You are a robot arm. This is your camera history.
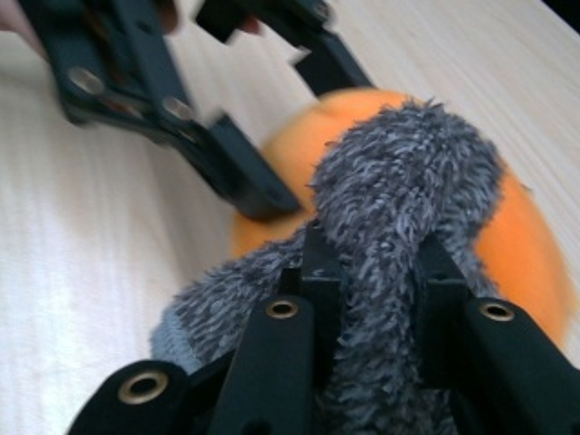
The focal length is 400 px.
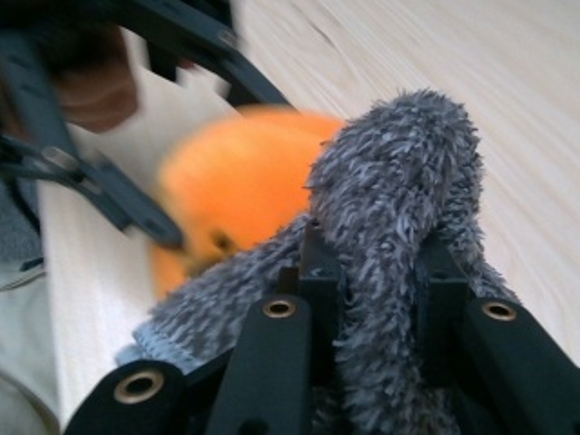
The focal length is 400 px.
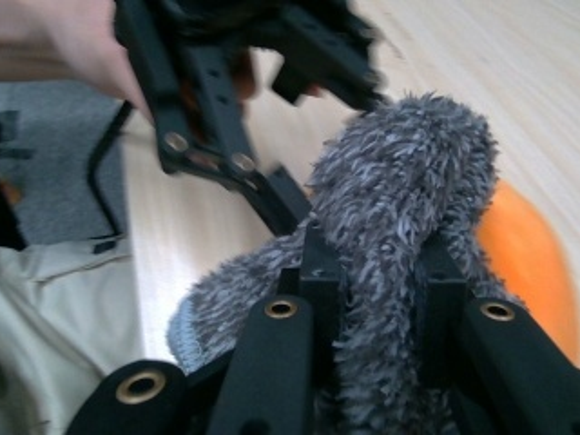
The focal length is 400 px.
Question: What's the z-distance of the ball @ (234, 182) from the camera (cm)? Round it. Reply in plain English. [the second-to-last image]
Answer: Looking through the camera, the ball @ (234, 182) is about 11 cm away.

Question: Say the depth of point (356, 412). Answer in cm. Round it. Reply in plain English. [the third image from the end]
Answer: From the look of it, point (356, 412) is 7 cm from the camera.

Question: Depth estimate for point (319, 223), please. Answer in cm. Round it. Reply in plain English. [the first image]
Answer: Point (319, 223) has a depth from the camera of 9 cm.

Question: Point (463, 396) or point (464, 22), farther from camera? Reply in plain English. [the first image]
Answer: Comparing point (464, 22) and point (463, 396), the more distant object is point (464, 22).

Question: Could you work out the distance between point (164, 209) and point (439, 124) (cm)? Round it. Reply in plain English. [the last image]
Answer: In the real scene, point (164, 209) and point (439, 124) are separated by 23 cm, point to point.

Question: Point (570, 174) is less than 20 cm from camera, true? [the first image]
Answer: nope

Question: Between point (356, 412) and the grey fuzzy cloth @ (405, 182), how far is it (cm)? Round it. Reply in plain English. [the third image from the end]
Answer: The real-world distance between the grey fuzzy cloth @ (405, 182) and point (356, 412) is approximately 5 cm.

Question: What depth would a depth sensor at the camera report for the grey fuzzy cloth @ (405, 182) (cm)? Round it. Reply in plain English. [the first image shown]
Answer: The grey fuzzy cloth @ (405, 182) appears at a camera distance of 8 cm.

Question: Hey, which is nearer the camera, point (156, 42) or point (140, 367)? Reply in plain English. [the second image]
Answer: Measured from the camera, the closer of point (156, 42) and point (140, 367) is point (140, 367).

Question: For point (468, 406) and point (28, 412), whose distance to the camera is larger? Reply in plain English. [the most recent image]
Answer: Of point (468, 406) and point (28, 412), the one sitting further away is point (28, 412).

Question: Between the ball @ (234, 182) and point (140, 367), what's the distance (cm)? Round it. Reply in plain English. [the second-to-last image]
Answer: distance from the ball @ (234, 182) to point (140, 367) is roughly 6 cm

